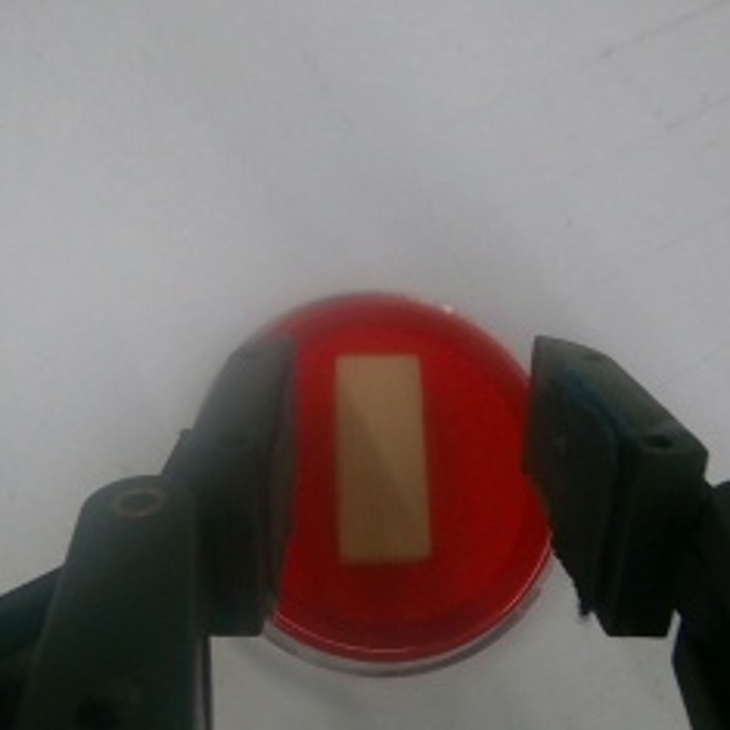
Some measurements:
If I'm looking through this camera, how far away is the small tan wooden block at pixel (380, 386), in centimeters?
About 14.5 centimeters

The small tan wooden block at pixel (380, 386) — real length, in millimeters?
About 44 millimeters

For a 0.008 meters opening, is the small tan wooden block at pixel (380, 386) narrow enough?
No

